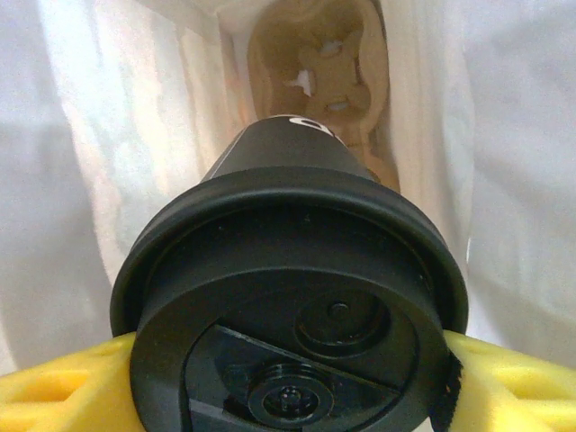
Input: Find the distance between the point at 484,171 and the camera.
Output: Approximately 29.8 cm
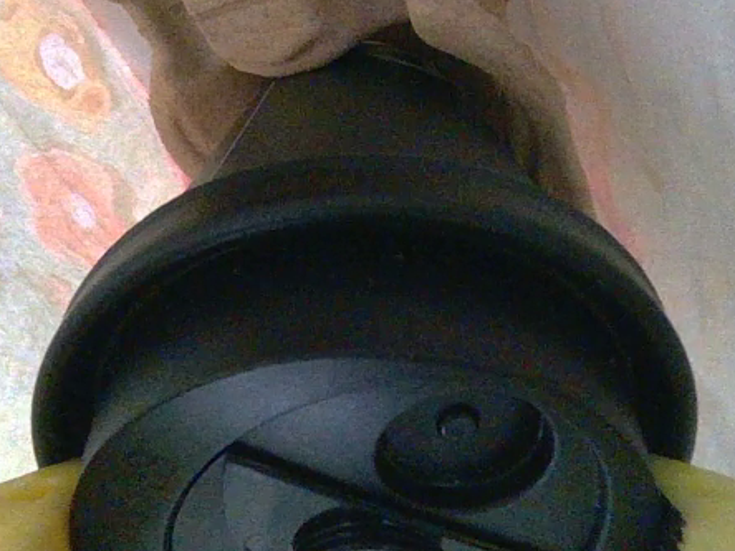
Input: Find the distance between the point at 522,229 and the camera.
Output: Approximately 7.1 cm
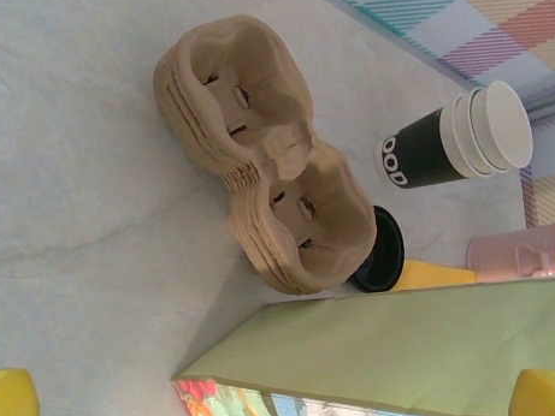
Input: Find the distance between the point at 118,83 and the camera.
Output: Approximately 36.8 cm
